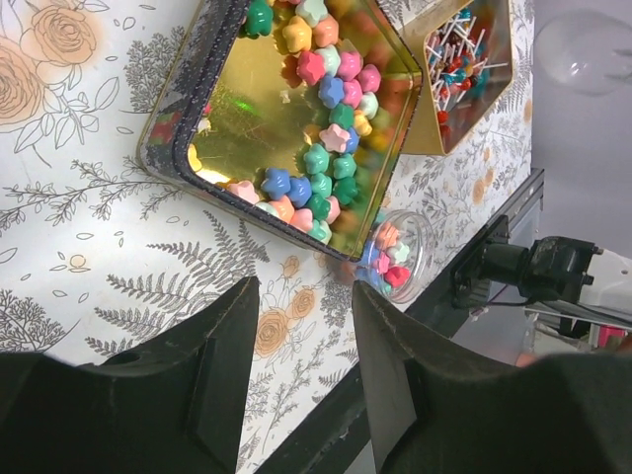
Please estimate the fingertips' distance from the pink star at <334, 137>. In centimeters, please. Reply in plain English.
The pink star at <334, 137> is 18.5 cm away.

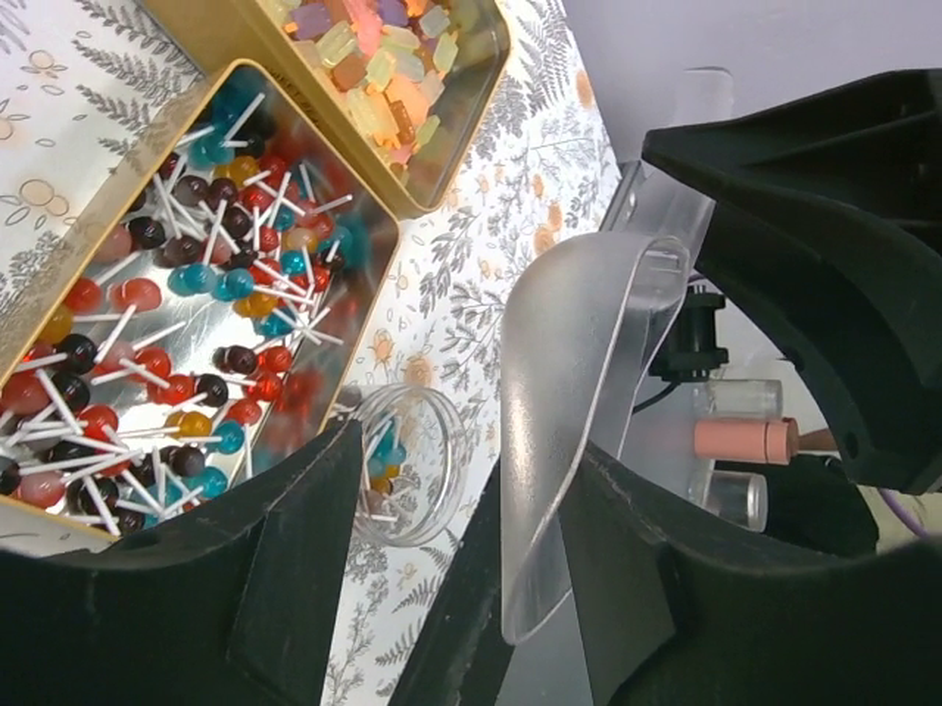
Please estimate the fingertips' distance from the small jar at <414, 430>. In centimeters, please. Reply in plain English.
The small jar at <414, 430> is 24.2 cm away.

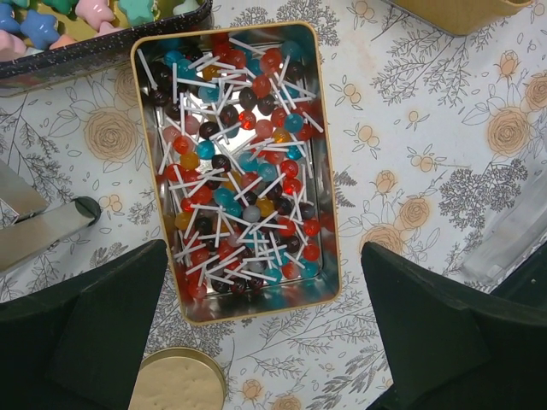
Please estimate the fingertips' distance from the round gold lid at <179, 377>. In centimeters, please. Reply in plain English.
The round gold lid at <179, 377> is 19.6 cm away.

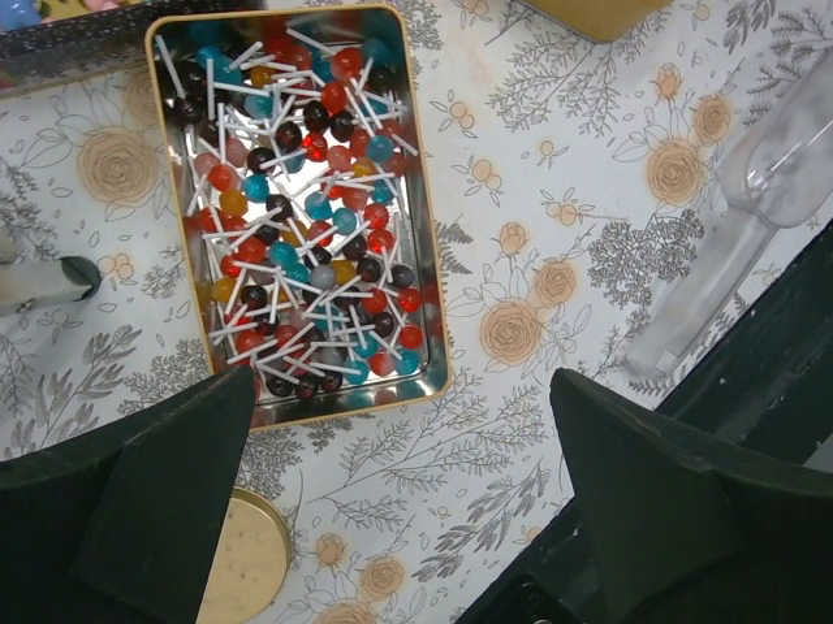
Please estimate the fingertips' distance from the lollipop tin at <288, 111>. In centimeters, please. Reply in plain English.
The lollipop tin at <288, 111> is 17.8 cm away.

